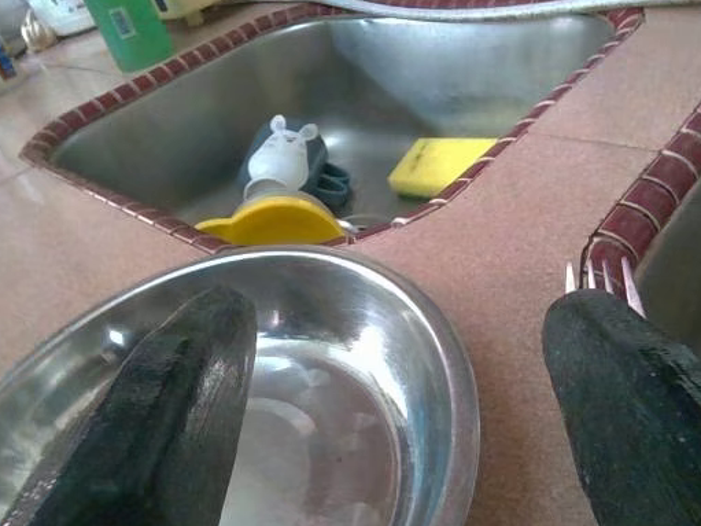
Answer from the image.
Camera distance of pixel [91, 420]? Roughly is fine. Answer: roughly 0.06 meters
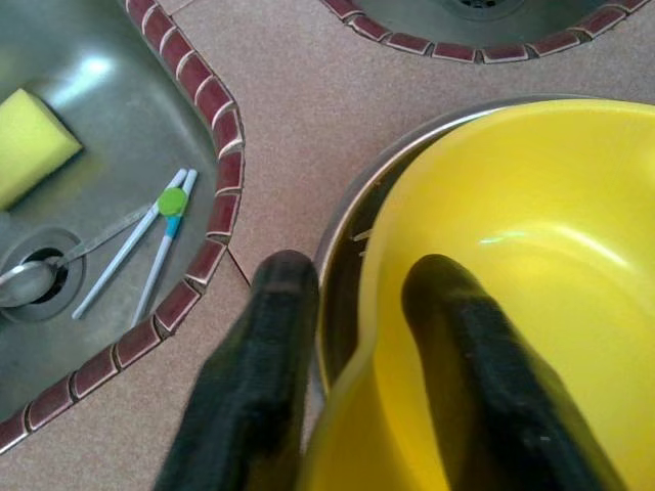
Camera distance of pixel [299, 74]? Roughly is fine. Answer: roughly 0.18 meters
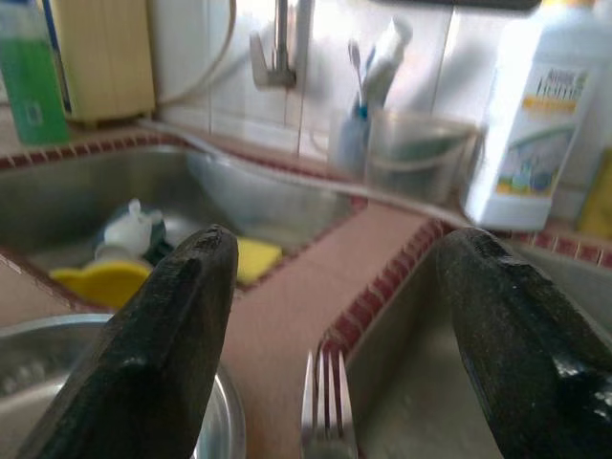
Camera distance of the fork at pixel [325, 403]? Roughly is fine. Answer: roughly 0.18 meters
